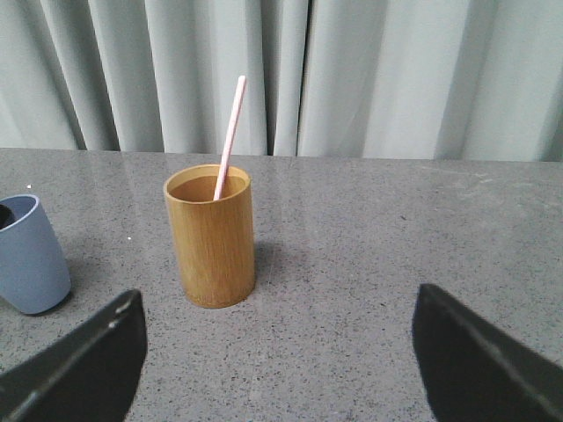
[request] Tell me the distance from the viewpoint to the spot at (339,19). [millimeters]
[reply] Around 653 mm
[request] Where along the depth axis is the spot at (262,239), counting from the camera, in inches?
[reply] Around 21.8 in
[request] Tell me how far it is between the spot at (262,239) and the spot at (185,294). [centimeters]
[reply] Around 13.3 cm
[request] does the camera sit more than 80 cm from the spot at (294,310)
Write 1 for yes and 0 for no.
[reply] 0
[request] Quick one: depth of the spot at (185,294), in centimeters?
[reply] Around 45.9 cm
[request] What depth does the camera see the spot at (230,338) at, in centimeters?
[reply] Around 41.4 cm
